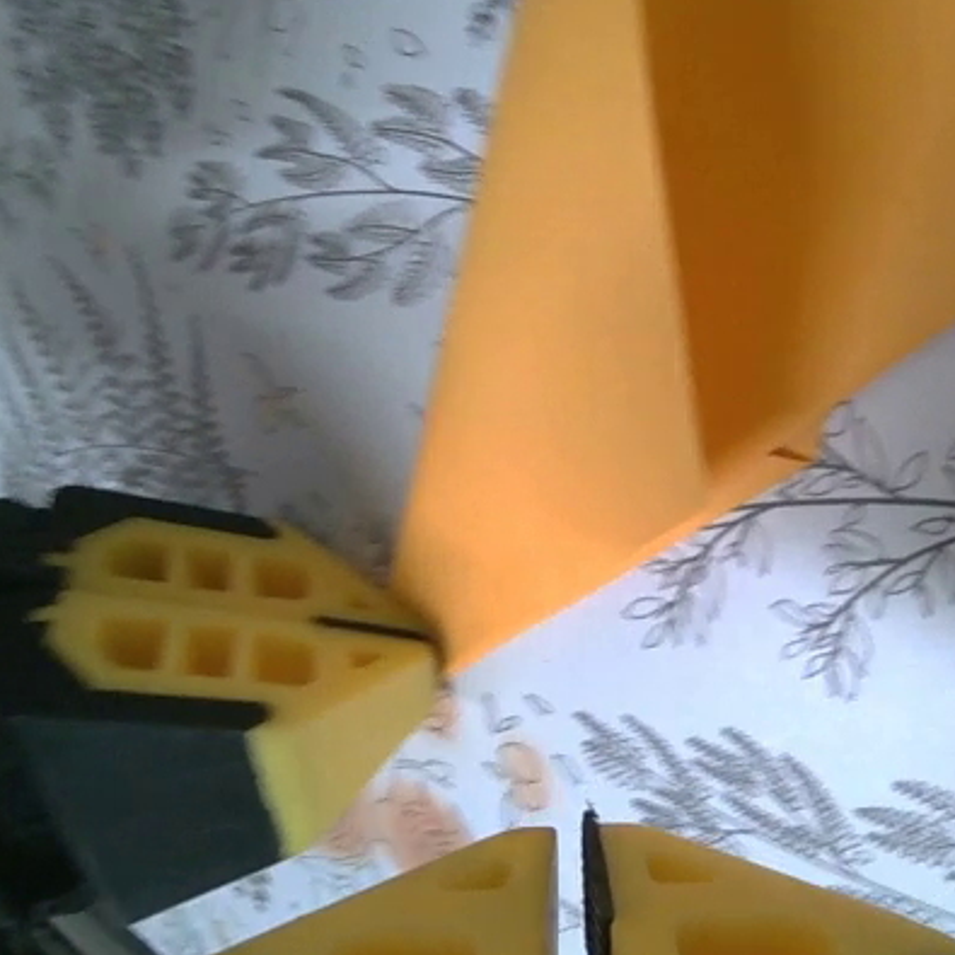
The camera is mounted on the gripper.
For a straight-on approach to the thin bright orange paper sheet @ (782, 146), shift the end effector 0.02 m to the right and 0.06 m up.
In the pointing direction, the distance still to close between the jaws and the thin bright orange paper sheet is 0.04 m.
